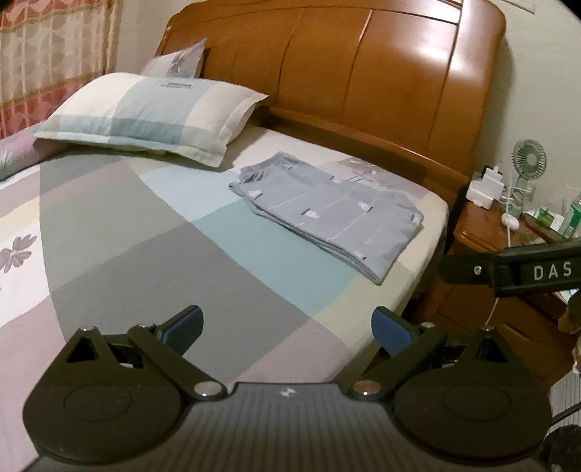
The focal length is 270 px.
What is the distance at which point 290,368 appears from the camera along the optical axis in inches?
9.32

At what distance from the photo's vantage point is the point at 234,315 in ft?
0.903

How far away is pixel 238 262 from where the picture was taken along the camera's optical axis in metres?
0.341

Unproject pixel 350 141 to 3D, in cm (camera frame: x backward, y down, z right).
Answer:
(-69.8, -28.7, 17.5)

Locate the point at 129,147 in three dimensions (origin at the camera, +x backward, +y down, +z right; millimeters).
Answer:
(-578, -253, -407)

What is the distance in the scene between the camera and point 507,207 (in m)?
0.429

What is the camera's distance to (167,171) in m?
0.532

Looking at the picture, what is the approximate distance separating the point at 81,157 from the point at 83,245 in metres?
0.461

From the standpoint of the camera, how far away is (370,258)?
13.88 inches

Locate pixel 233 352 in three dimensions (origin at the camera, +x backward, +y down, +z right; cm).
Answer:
(-24.2, 10.3, -5.2)

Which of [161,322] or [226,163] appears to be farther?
[226,163]

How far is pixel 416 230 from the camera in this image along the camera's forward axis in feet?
1.442

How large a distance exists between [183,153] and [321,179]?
301 mm

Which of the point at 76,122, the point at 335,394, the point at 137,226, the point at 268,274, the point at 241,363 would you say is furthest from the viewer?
the point at 76,122

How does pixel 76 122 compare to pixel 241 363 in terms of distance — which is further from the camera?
pixel 76 122

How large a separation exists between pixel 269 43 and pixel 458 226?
84.0 cm

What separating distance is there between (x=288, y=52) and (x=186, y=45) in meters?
0.742

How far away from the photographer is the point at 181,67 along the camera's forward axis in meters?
0.953

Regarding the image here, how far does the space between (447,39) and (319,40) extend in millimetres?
384

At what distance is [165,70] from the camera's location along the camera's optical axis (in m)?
1.002

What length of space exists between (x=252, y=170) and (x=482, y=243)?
44.7 cm

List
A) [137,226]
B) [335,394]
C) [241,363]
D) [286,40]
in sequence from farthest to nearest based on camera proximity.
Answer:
[286,40]
[137,226]
[241,363]
[335,394]

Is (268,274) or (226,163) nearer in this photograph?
(268,274)
